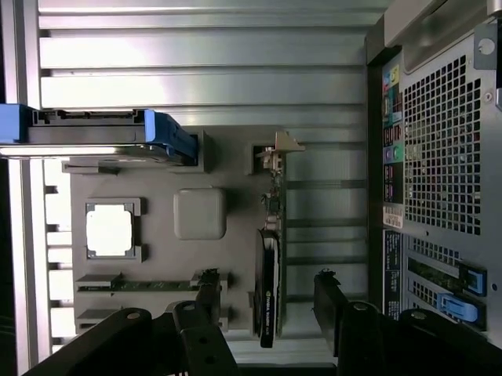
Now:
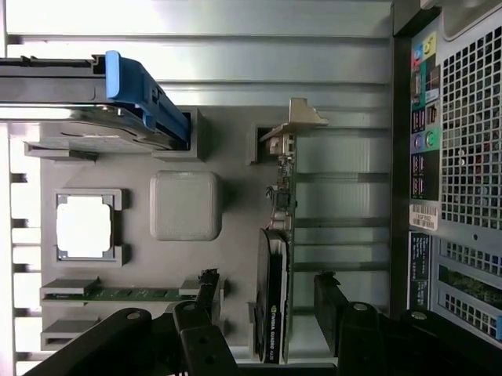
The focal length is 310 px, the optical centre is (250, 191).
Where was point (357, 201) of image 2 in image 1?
[339, 204]
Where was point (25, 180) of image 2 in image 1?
[56, 191]
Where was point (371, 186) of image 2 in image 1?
[351, 191]
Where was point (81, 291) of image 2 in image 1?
[109, 284]
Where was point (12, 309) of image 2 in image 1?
[48, 300]
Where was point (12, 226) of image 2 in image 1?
[47, 231]
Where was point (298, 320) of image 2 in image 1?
[291, 307]
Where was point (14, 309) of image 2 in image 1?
[49, 300]
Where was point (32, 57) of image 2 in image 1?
[91, 112]
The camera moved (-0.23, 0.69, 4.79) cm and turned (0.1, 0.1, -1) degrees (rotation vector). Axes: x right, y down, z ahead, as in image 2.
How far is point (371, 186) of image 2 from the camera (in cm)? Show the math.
Match in image 1: (351, 191)
Lens distortion: small
Corrected for the turn = (351, 191) rotated by (-0.1, -0.1, 1) degrees = (350, 193)
Parallax in x = 350 − 371 = -21 px
Pixels from centre = 350 − 250 = 100 px
Depth = (focal length × move right − pixels from centre × move ahead) / parallax = (310 × (-0.23) − 100 × 4.79) / (-21) = (-71.3 − 479) / (-21) = -550.3 / (-21) = 26.2 cm
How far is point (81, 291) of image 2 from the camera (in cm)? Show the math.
Match in image 1: (109, 284)
Lens distortion: small
Corrected for the turn = (109, 284) rotated by (-0.1, -0.1, 1) degrees = (107, 282)
Parallax in x = 107 − 81 = 26 px
Pixels from centre = 107 − 250 = -143 px
Depth = (focal length × move right − pixels from centre × move ahead) / parallax = (310 × (-0.23) − (-143) × 4.79) / 26 = (-71.3 − (-684.97)) / 26 = 613.67 / 26 = 23.6 cm
